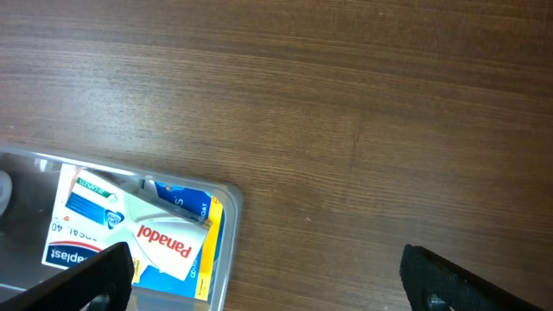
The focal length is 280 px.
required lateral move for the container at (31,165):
left
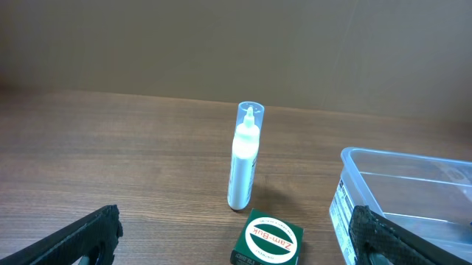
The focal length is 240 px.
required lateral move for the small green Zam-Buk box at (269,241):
right
